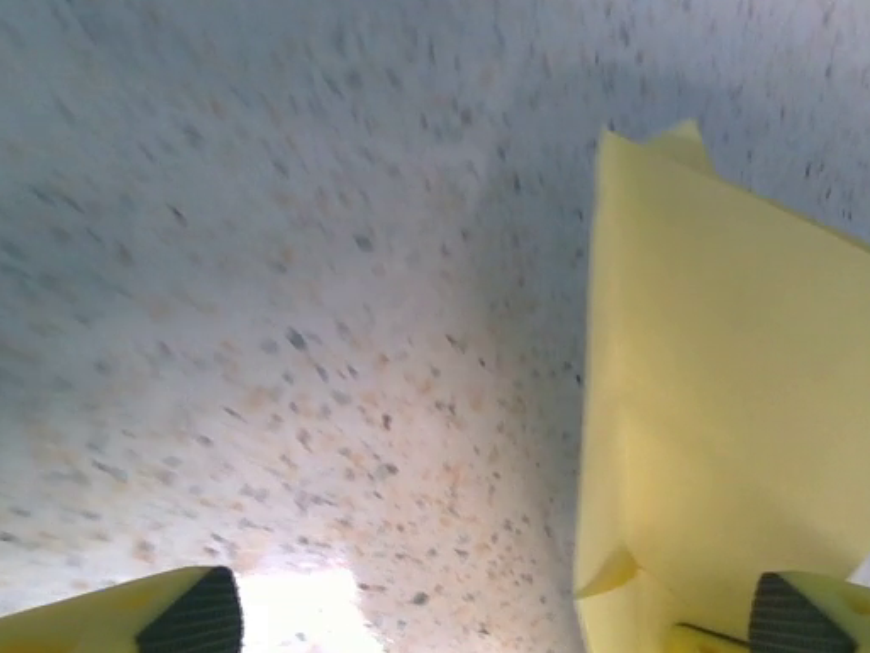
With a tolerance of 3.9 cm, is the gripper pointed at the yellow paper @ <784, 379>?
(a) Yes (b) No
b
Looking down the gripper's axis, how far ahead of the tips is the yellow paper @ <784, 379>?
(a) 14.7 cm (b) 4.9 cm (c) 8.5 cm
b
